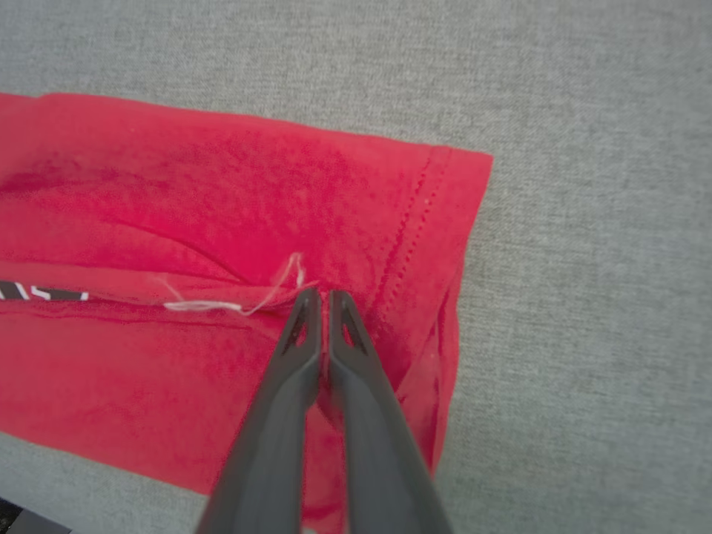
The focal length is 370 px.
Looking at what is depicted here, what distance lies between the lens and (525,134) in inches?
4.98

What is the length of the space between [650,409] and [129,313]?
18.0cm

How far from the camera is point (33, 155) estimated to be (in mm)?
126

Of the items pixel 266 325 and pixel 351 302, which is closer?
pixel 351 302

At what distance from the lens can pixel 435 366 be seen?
0.119m

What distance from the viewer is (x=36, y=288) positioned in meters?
0.135

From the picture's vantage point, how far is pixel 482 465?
125mm

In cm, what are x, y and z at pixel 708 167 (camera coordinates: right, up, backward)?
(10.9, 3.1, -12.2)

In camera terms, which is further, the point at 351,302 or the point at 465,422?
the point at 465,422

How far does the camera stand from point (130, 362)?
0.430ft

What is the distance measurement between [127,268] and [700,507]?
209 millimetres

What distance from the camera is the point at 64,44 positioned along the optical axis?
0.475 ft

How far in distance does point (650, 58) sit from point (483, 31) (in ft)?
0.176

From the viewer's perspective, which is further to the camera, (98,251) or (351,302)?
(98,251)

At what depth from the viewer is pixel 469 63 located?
130 millimetres

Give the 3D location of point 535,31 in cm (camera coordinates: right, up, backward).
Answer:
(6.1, 8.0, -12.9)

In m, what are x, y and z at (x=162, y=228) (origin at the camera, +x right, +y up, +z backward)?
(-0.074, 0.015, -0.130)

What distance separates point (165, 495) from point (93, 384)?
5.3 cm

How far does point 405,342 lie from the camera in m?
0.117

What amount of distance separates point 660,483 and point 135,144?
0.208 metres
